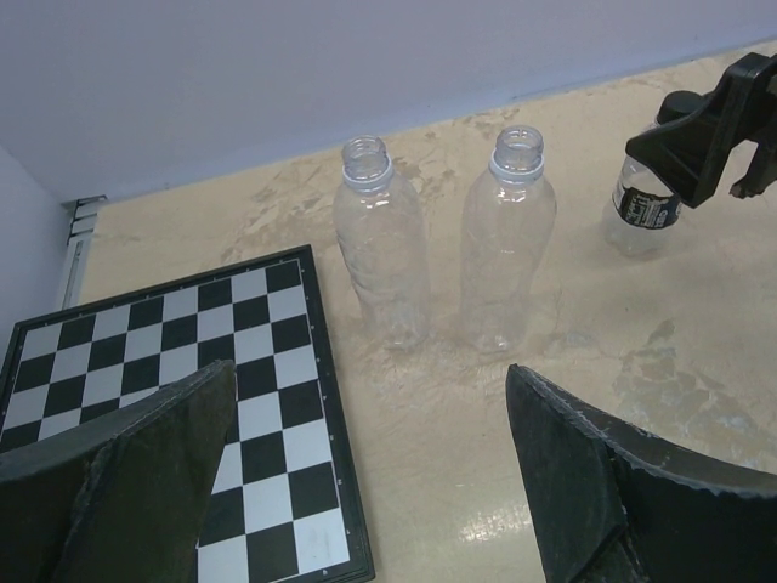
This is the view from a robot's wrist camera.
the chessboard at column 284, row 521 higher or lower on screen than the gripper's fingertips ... lower
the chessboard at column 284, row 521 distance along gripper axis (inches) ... 1.0
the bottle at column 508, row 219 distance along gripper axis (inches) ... 5.9
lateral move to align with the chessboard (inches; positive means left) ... 2.9
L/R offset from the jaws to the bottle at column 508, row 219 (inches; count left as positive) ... -3.1
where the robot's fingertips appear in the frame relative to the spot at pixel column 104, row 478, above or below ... above
